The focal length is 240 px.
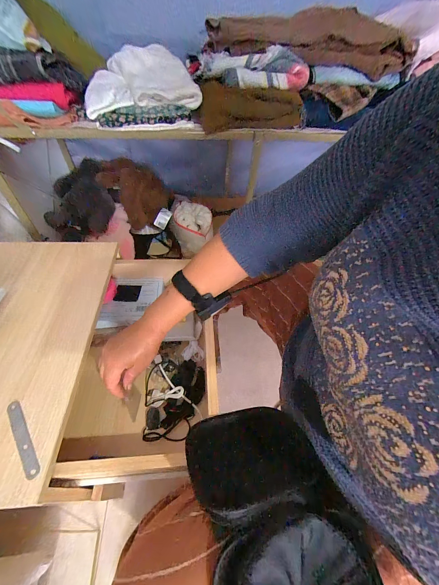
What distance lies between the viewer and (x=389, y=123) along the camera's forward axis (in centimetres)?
18.2

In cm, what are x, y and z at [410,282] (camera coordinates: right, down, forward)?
(13.2, -0.7, 16.6)

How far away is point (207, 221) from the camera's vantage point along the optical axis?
0.900 metres

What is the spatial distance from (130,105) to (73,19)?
0.530 m

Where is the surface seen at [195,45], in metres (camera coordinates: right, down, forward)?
(-0.076, -0.794, 0.770)

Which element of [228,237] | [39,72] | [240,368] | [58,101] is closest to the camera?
[228,237]

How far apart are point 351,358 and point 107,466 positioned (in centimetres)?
34.2

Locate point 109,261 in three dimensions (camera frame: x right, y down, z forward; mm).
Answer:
(-265, -75, 580)

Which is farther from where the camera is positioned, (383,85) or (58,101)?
(383,85)

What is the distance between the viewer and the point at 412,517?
0.148 meters

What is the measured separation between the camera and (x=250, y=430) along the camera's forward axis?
0.315 meters

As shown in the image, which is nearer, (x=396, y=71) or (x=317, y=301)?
(x=317, y=301)

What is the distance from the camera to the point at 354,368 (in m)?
0.196

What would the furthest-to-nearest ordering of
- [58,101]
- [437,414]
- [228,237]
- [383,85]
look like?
[383,85], [58,101], [228,237], [437,414]

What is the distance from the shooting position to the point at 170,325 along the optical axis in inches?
14.98

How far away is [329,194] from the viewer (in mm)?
231

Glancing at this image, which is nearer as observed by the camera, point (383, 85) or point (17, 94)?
point (17, 94)

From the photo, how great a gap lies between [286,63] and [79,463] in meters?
0.832

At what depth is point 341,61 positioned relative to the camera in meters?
0.577

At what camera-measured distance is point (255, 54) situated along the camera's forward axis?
0.534 m

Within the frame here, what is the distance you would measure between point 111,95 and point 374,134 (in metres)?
0.588

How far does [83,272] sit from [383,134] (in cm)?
59.4

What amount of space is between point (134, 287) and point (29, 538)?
0.537 metres
